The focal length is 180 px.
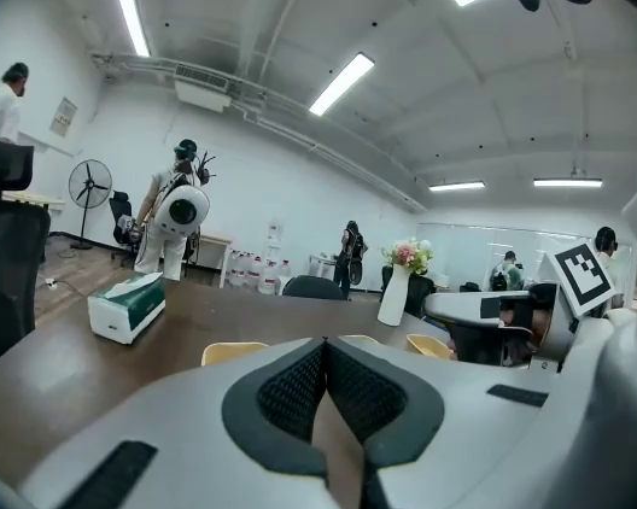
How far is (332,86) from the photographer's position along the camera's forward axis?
5.219 ft

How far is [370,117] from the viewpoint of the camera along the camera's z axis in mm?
2967

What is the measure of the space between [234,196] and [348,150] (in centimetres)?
253.9

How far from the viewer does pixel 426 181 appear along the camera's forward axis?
4437mm

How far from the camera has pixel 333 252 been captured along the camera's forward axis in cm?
382.3

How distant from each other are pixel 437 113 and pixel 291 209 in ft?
10.253

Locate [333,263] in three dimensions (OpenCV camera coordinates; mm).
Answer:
(265, 161, 3202)

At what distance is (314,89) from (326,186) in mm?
1829

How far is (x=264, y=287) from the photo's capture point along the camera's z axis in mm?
2742

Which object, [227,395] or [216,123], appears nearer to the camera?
[227,395]

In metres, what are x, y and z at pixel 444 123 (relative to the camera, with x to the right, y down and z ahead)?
(2.284, -2.365, 2.462)

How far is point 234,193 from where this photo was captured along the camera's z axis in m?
2.838

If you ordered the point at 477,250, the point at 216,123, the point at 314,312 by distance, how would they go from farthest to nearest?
the point at 477,250
the point at 216,123
the point at 314,312

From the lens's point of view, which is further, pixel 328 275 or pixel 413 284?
pixel 328 275

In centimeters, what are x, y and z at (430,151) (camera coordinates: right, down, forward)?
(252.0, -232.3, 339.5)

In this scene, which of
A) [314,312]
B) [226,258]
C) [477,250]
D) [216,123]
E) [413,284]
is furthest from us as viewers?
[477,250]

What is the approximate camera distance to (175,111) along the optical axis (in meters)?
2.118

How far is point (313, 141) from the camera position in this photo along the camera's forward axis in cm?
280.1

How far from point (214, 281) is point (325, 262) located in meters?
1.808

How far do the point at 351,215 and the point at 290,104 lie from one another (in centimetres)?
253.5

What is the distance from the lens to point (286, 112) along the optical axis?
2838mm

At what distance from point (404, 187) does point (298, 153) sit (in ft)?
9.932

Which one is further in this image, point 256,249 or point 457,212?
point 457,212
